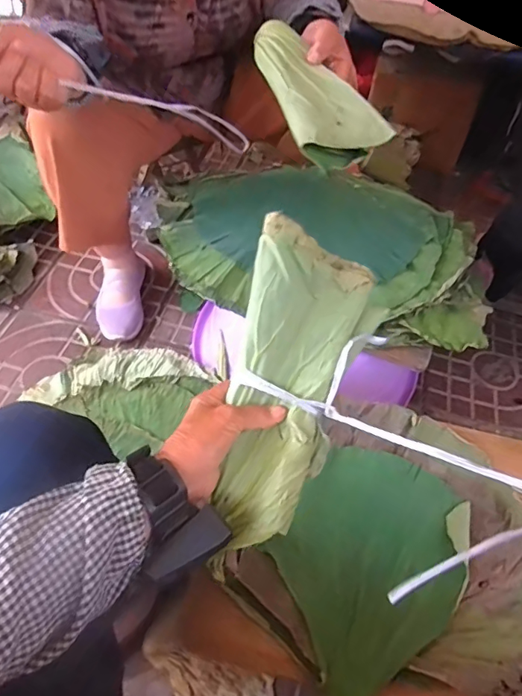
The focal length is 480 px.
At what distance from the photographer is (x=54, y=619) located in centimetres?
32.0

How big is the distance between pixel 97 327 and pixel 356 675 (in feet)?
2.781

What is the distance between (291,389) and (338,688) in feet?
0.940

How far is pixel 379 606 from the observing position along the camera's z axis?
50.7 centimetres

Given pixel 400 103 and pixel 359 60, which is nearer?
pixel 400 103

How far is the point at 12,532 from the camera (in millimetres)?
317

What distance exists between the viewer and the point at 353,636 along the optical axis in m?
0.487

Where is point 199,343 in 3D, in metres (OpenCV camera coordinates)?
(-0.137, -0.009, 1.059)

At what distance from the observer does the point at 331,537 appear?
0.552 metres

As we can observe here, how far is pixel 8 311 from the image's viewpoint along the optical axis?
1082mm

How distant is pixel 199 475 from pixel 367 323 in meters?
0.227

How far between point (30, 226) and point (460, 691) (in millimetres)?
1293

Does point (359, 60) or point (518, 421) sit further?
point (359, 60)

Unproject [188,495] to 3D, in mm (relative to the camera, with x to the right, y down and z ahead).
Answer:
(-60, 123, 396)

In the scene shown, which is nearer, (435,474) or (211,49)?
(435,474)

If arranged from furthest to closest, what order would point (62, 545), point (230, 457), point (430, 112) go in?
point (430, 112) → point (230, 457) → point (62, 545)

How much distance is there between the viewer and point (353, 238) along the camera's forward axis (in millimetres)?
862

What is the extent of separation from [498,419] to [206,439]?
2.658ft

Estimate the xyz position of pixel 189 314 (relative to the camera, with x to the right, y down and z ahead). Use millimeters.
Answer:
(-168, -78, 1114)

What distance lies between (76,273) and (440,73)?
3.665ft

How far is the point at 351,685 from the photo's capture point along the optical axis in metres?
0.456

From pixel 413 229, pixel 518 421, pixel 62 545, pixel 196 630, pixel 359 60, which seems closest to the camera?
pixel 62 545

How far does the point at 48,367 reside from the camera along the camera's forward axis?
1010 mm
